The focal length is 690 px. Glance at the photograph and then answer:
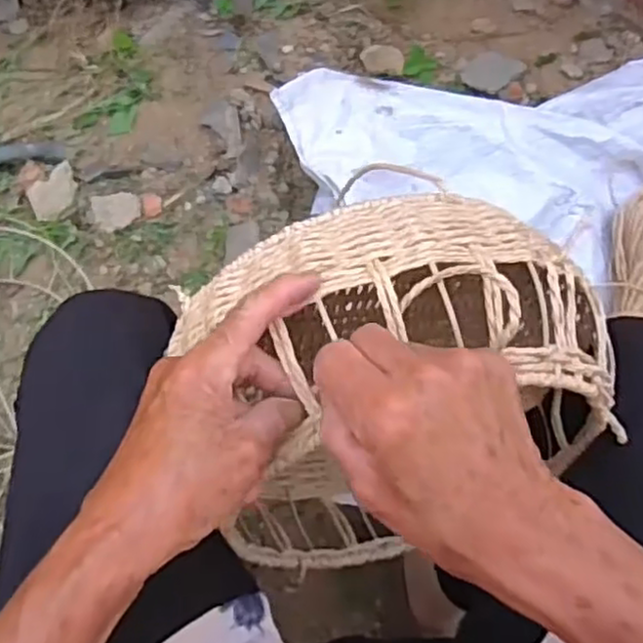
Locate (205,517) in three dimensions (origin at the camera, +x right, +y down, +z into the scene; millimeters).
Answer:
(-50, 79, 307)

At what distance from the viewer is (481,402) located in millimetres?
308

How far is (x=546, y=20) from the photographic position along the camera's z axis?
48.74 inches

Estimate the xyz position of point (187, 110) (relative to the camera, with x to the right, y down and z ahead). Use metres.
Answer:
(-0.228, -0.360, 1.108)

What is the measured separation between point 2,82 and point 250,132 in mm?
445

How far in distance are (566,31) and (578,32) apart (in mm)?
22

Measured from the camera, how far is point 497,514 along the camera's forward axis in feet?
0.979

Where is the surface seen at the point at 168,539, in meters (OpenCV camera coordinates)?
(-0.064, 0.085, 0.298)

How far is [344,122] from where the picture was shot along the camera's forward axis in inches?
37.50

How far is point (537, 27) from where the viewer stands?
1.241m

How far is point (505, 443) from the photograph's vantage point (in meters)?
0.311

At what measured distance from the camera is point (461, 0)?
1294 mm

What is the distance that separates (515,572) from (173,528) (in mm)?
137

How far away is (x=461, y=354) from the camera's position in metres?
0.312

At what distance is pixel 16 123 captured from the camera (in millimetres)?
1037

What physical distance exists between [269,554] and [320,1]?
1001 millimetres

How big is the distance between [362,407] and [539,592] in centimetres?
9.5
